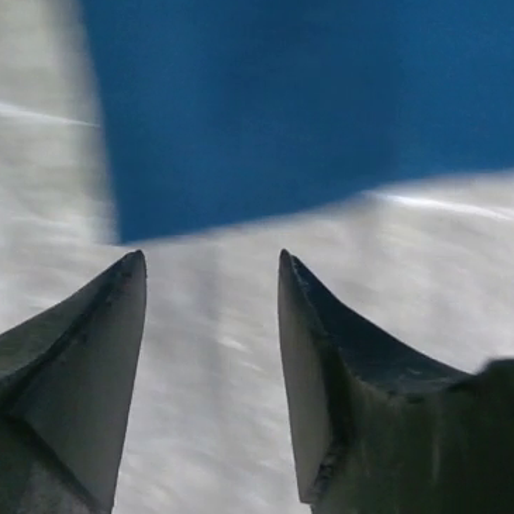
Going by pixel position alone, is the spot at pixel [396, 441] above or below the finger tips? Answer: In the picture, the spot at pixel [396, 441] is below the finger tips.
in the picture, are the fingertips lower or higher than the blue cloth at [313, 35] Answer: The fingertips are lower in the picture.
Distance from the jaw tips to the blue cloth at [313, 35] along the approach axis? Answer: I'd say 81mm.
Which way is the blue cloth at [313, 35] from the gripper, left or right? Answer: The blue cloth at [313, 35]? right.
